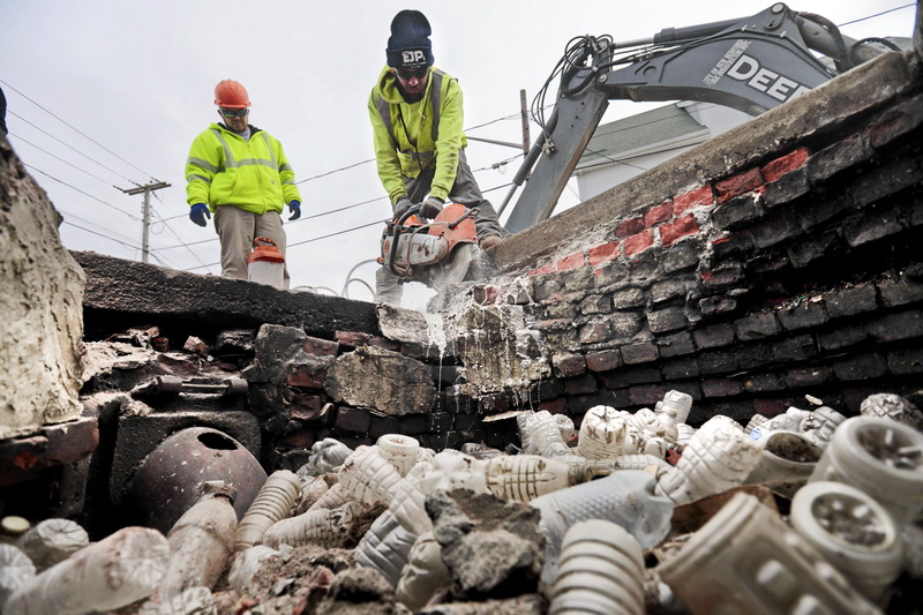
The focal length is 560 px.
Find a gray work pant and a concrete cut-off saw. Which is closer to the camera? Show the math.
Gray work pant: pixel (456, 195), depth: about 323.8 cm
Concrete cut-off saw: pixel (430, 246), depth: about 277.5 cm
Compare the depths: 277.5 < 323.8
Closer: concrete cut-off saw
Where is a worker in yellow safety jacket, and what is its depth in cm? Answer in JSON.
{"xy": [421, 140], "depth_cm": 317.0}
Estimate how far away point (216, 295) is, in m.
1.760
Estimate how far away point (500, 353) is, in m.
2.058
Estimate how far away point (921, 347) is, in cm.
134.2
